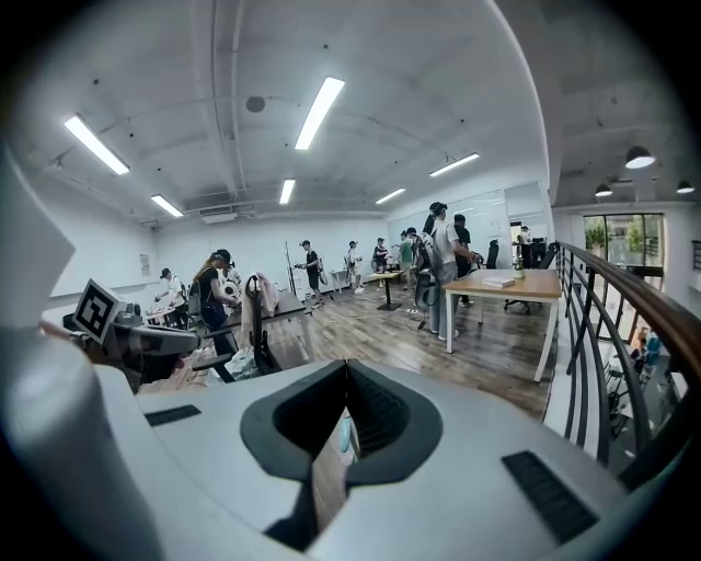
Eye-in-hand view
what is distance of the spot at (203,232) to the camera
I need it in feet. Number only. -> 13.0
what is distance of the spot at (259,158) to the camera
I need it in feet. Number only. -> 9.7
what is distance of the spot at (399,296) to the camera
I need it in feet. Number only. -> 13.9
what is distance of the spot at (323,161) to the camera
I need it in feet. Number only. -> 12.2
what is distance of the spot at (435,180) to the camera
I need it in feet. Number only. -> 14.7
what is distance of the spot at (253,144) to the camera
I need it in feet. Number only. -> 8.1
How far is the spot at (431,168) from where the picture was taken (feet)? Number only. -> 14.2
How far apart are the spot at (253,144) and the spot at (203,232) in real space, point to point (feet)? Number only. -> 10.5
